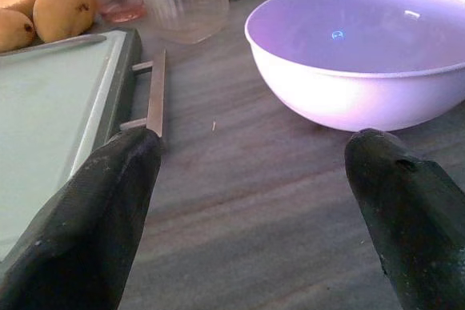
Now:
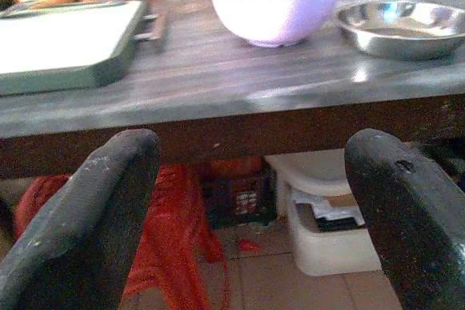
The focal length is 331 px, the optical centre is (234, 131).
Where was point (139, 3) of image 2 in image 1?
[123, 37]
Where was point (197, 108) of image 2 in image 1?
out of view
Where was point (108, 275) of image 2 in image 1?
on the gripper
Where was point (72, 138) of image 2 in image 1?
out of view
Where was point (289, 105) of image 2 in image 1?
out of view
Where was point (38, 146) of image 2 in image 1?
out of view
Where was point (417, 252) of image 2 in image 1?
on the gripper
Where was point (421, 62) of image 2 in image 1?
out of view
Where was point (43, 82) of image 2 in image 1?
out of view
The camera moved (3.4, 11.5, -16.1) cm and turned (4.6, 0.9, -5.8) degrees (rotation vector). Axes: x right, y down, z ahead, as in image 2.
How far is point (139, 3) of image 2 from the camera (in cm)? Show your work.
In image 1: (123, 37)
Lens distortion: small
Corrected for the turn = (123, 37) rotated by (-4.6, -0.9, 5.8) degrees = (128, 54)
Parallax in y = 54 - 3 = 51 px
Pixels from centre = 54 - 131 = -77 px
Depth = (focal length * move down - pixels from centre * move ahead) / parallax = (331 * 11.5 - (-77) * (-16.1)) / 51 = (3806.5 - 1239.7) / 51 = 2566.8 / 51 = 50.3 cm
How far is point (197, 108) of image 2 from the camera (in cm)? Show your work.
In image 1: out of view, so can't triangulate
Estimated depth ≈ 27.6 cm
